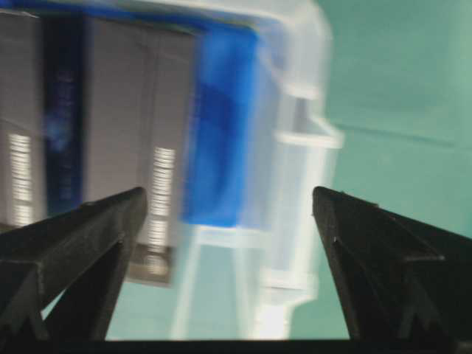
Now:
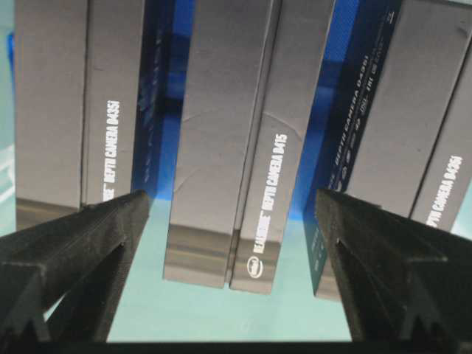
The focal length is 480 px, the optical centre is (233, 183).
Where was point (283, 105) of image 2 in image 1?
[15, 111]
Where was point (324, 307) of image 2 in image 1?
[164, 298]
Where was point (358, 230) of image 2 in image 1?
on the gripper
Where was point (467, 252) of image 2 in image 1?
on the gripper
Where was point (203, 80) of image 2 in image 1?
out of view
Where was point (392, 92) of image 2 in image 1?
[103, 97]
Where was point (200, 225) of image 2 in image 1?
out of view
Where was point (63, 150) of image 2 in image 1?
out of view
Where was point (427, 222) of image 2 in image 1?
[156, 204]
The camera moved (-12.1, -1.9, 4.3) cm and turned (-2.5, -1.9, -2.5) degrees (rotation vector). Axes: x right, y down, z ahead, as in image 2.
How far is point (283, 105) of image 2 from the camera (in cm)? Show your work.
In image 1: (15, 111)
Lens distortion: small
With the camera's turn undone = (15, 111) rotated by (2.5, 1.9, 2.5) degrees = (36, 82)
Parallax in x = 36 - 283 = -247 px
Pixels from centre = 36 - 233 = -197 px
Depth = (focal length * move right - pixels from centre * move ahead) / parallax = (480 * (-12.1) - (-197) * 4.3) / (-247) = (-5808 - (-847.1)) / (-247) = -4960.9 / (-247) = 20.1 cm
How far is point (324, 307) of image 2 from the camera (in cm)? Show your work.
In image 1: (164, 298)
Lens distortion: small
With the camera's turn undone = (164, 298) rotated by (2.5, 1.9, 2.5) degrees = (176, 273)
Parallax in x = 176 - 324 = -148 px
Pixels from centre = 176 - 233 = -57 px
Depth = (focal length * move right - pixels from centre * move ahead) / parallax = (480 * (-12.1) - (-57) * 4.3) / (-148) = (-5808 - (-245.1)) / (-148) = -5562.9 / (-148) = 37.6 cm
